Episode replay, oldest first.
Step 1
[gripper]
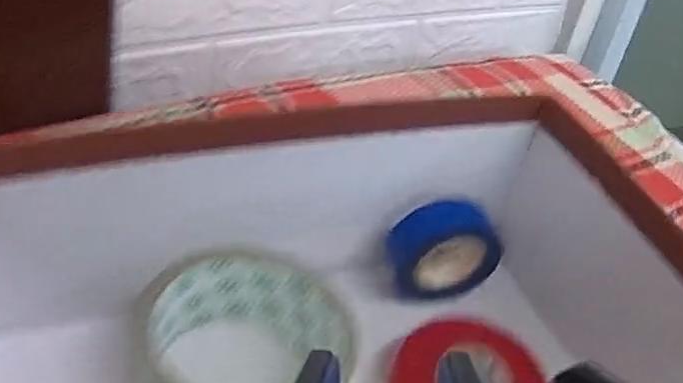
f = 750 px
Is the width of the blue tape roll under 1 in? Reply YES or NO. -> NO
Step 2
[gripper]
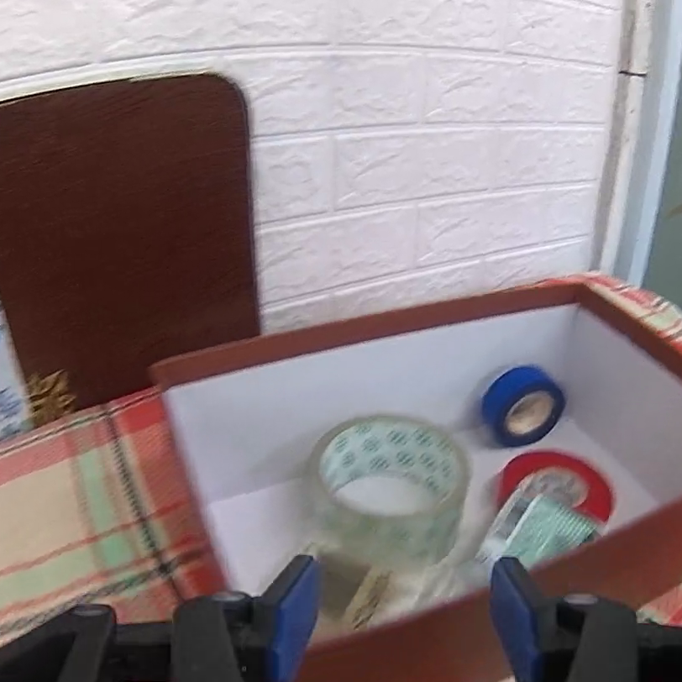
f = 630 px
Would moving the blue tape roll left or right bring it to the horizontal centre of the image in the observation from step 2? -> left
